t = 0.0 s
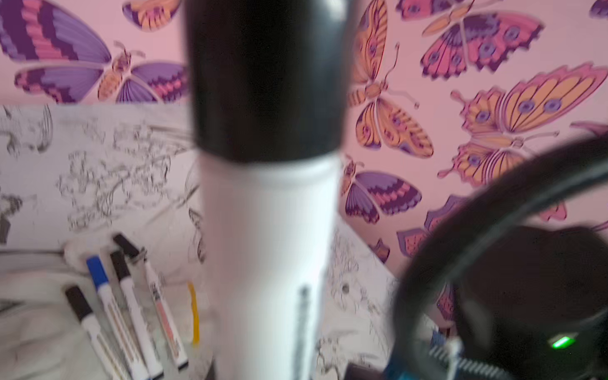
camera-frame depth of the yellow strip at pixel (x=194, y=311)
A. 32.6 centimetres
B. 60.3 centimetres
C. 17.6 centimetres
A.

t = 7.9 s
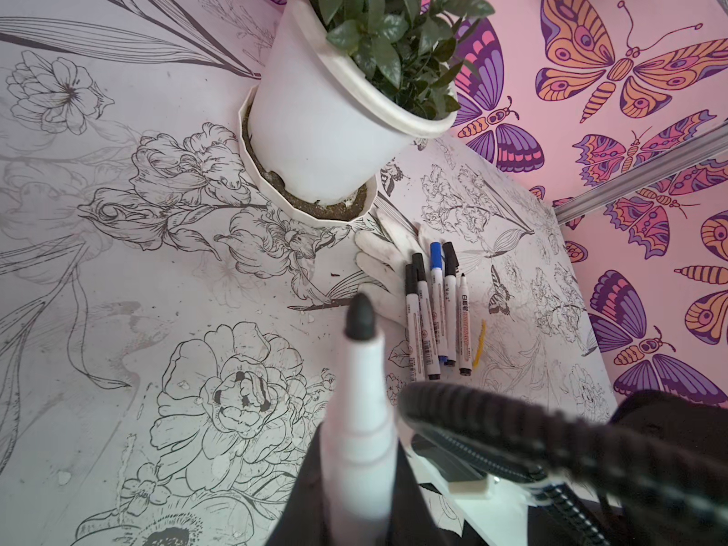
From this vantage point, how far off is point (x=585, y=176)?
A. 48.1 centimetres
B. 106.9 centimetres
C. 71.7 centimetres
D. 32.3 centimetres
C.

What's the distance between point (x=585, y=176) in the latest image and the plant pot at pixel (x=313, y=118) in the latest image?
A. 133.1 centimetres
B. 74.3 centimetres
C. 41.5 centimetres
B.

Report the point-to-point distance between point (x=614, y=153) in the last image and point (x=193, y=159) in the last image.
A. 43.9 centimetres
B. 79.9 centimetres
B.

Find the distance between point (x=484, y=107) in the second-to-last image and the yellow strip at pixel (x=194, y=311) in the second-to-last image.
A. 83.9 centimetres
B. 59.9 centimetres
B.

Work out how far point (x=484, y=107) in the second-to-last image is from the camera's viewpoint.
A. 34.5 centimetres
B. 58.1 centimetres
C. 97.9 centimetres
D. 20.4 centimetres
B.

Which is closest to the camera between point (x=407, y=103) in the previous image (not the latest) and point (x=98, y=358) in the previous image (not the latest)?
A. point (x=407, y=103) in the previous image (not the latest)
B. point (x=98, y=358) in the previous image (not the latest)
B.

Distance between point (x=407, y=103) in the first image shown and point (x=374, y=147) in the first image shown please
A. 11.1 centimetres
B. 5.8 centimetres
A.

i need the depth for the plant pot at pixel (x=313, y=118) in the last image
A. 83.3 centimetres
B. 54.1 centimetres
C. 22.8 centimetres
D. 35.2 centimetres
C.

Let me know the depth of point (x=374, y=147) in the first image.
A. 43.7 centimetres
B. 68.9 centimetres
B.

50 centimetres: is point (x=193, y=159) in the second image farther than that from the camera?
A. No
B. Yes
A.

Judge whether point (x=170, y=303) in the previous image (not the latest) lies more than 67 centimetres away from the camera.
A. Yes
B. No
B.

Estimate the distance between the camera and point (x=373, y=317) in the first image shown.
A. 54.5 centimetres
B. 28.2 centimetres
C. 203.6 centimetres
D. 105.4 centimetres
A.

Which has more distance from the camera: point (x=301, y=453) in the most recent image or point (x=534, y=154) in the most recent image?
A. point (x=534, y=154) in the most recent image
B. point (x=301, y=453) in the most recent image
A.

